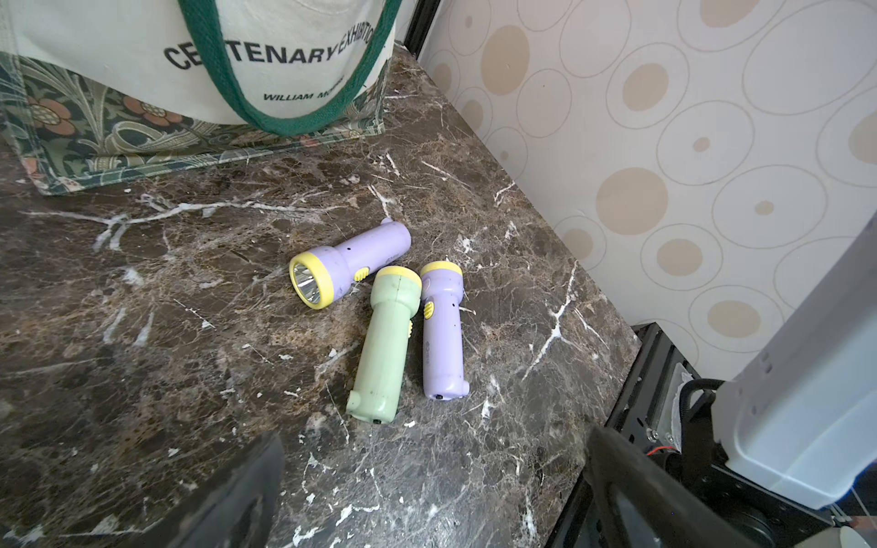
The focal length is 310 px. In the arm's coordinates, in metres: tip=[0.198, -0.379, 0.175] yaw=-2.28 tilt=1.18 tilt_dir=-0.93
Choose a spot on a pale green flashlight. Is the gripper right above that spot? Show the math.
Pale green flashlight: at (384, 346)
Going straight down, the gripper lands at: (322, 491)
Gap right in the image ~ 0.022 m
Gap up in the image ~ 0.090 m
Image right, in the arm's axes = (cos(yaw), sin(yaw)) = (cos(-2.28), sin(-2.28)) = (-0.651, -0.759)
Image up, in the arm's axes = (-sin(yaw), cos(yaw)) = (0.759, -0.651)
Move = gap right * image right + gap up * image up = 0.022 * (-0.651, -0.759) + 0.090 * (0.759, -0.651) = (0.054, -0.075) m
Target = tip + move = (0.198, -0.379) + (0.054, -0.075) = (0.252, -0.454) m
Distance to move = sqrt(0.054**2 + (-0.075)**2) = 0.092 m
Lined up (within 0.02 m)? 0.092 >= 0.02, so no
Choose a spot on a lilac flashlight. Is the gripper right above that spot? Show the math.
Lilac flashlight: at (441, 327)
Going straight down, the gripper lands at: (322, 491)
Gap right in the image ~ 0.074 m
Gap up in the image ~ 0.118 m
Image right, in the arm's axes = (cos(yaw), sin(yaw)) = (cos(-2.28), sin(-2.28)) = (-0.651, -0.759)
Image up, in the arm's axes = (-sin(yaw), cos(yaw)) = (0.759, -0.651)
Move = gap right * image right + gap up * image up = 0.074 * (-0.651, -0.759) + 0.118 * (0.759, -0.651) = (0.041, -0.133) m
Target = tip + move = (0.198, -0.379) + (0.041, -0.133) = (0.239, -0.512) m
Distance to move = sqrt(0.041**2 + (-0.133)**2) = 0.139 m
Lined up (within 0.02 m)? 0.139 >= 0.02, so no
